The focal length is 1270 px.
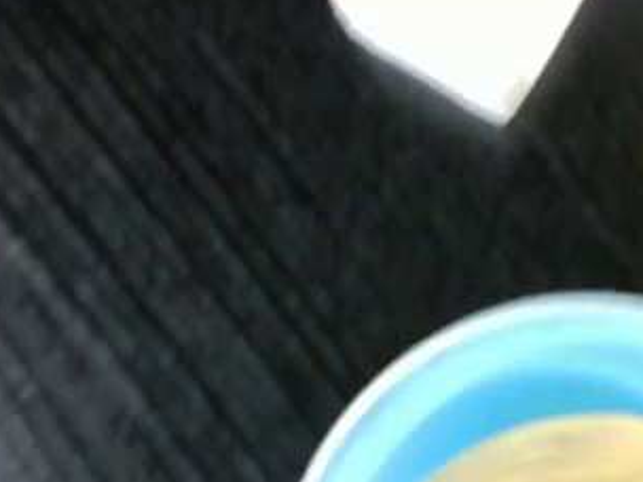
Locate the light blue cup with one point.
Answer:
(550,406)

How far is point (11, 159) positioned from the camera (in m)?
0.258

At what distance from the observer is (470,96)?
24.0cm

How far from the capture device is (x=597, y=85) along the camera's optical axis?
24.0 cm

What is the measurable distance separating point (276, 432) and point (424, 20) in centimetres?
8.2

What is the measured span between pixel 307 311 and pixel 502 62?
59 millimetres

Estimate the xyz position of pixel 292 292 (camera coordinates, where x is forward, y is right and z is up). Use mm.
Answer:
(246, -6, -10)

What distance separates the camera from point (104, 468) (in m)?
0.249

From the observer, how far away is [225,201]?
250 millimetres

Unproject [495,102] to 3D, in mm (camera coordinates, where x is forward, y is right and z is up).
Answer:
(236, 32, 25)

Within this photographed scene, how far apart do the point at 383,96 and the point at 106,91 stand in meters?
0.054

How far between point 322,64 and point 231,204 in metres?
0.032

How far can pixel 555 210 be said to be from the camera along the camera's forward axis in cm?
23.9

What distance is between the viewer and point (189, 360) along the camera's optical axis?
0.248m

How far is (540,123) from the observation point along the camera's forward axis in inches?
9.48
